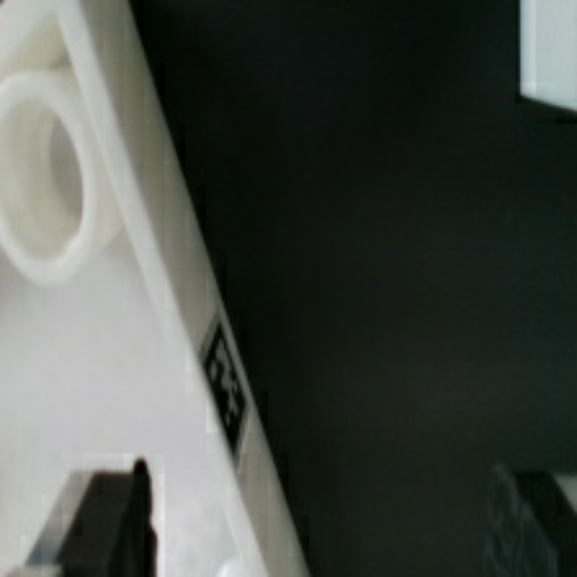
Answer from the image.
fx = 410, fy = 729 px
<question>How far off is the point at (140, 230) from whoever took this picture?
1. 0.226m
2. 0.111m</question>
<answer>2</answer>
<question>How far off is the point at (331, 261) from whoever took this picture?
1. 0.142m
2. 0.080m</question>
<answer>1</answer>
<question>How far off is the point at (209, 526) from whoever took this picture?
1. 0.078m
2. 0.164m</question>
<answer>2</answer>
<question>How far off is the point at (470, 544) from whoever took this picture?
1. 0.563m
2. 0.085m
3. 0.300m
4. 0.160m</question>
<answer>4</answer>
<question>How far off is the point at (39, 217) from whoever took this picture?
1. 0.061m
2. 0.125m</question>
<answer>2</answer>
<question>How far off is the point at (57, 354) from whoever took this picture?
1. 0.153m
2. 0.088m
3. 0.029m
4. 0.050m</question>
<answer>1</answer>
